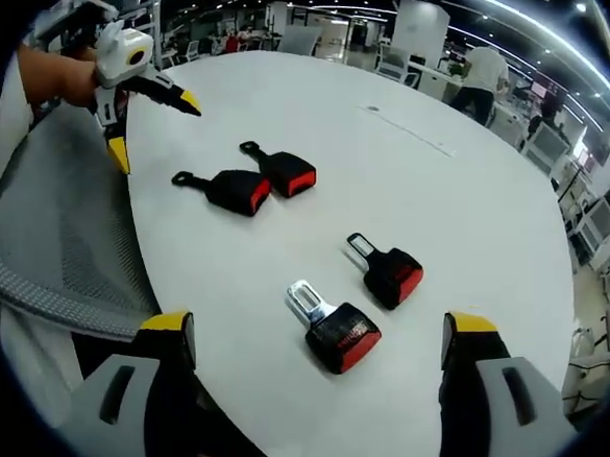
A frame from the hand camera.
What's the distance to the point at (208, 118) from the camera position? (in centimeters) about 46.4 cm
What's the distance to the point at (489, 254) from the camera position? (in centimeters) about 27.5 cm
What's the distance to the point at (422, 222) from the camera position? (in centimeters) about 30.2 cm
